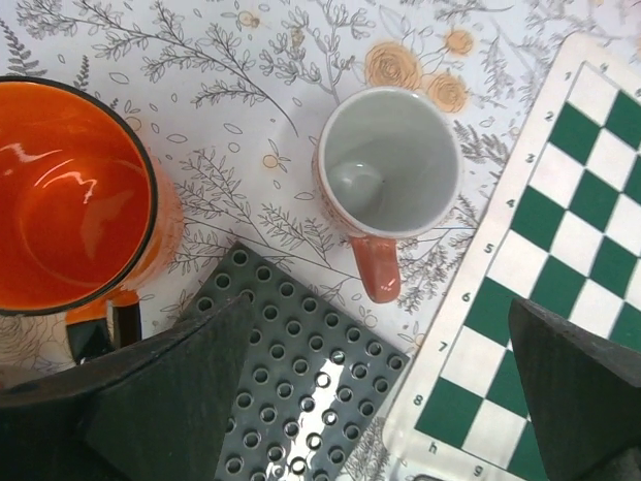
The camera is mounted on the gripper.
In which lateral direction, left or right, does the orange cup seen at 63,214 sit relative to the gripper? Left.
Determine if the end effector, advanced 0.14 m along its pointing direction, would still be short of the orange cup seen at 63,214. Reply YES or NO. NO.
